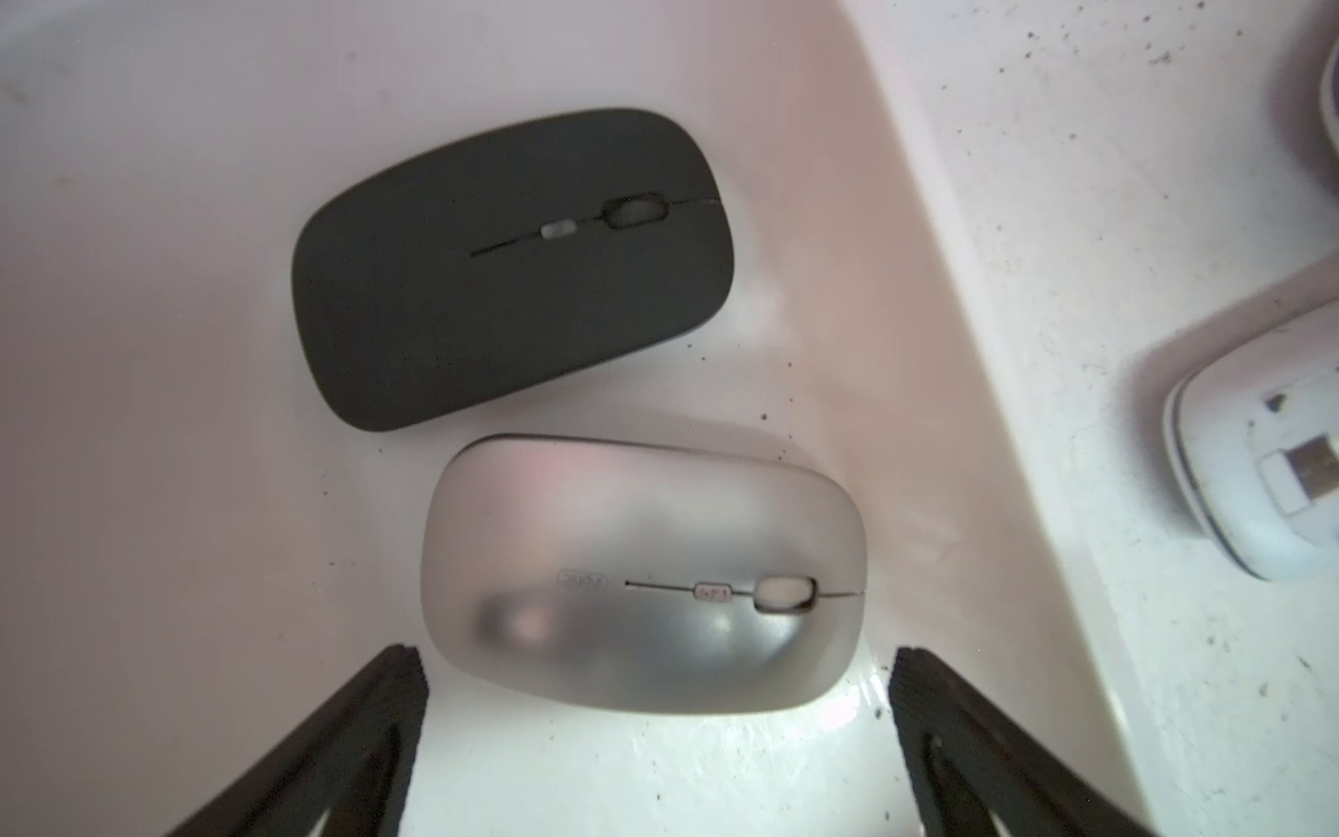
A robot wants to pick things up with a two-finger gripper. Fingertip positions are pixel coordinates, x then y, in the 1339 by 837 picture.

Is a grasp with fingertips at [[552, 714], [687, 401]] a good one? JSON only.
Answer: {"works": true}

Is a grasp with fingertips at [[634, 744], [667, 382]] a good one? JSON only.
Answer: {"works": true}

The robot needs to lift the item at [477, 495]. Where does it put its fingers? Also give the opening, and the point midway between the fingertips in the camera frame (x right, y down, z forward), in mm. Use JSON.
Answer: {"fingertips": [[630, 723], [659, 401]], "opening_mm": 79, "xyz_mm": [-7, 37, 124]}

